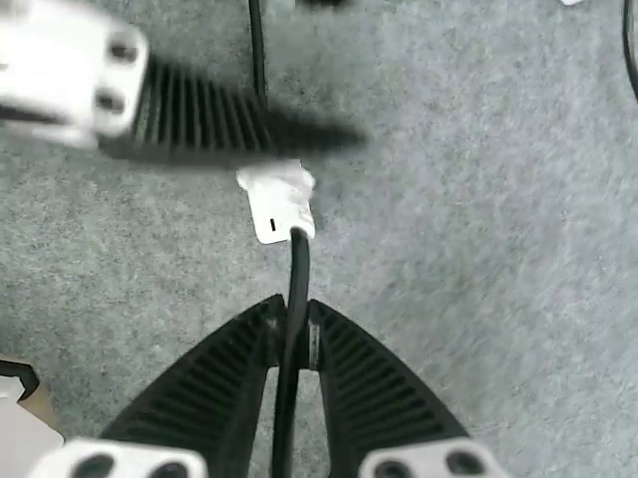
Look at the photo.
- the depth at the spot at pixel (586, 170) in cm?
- Roughly 27.2 centimetres.
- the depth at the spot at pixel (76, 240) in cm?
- Roughly 23.4 centimetres.
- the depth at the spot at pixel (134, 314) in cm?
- Roughly 25.1 centimetres.
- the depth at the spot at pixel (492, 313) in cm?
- Roughly 29.1 centimetres.
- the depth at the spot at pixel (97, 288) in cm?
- Roughly 24.3 centimetres.
